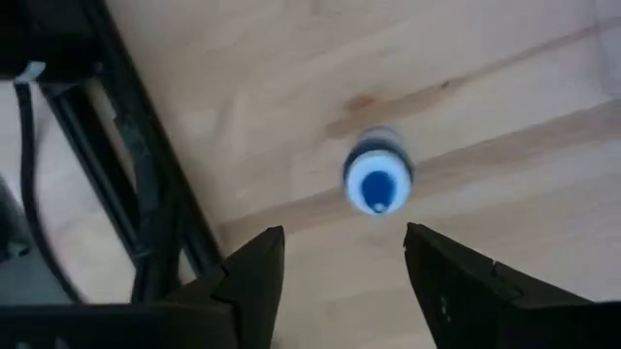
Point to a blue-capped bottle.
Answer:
[377,181]

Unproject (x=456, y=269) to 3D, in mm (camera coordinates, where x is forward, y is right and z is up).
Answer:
(73, 33, -21)

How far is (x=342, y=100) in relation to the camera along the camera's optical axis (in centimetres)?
24.8

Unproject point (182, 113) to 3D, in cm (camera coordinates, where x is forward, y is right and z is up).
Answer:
(26.9, -11.2, 5.5)

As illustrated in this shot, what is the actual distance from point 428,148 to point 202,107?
7.46 inches

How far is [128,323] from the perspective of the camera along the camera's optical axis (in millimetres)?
35

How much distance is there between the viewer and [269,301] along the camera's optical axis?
8.4cm

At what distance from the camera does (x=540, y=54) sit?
218mm

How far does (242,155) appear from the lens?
27.2 cm

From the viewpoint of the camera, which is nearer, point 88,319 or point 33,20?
point 88,319

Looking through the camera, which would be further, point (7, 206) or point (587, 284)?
point (7, 206)

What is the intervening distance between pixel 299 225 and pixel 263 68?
137 millimetres

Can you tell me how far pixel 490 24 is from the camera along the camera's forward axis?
0.22 m

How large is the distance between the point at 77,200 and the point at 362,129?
0.924 ft

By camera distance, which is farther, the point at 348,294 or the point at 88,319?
the point at 348,294

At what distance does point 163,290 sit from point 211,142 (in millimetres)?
123

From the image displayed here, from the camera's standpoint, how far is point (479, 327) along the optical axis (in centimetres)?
6.6

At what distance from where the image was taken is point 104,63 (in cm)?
23.1
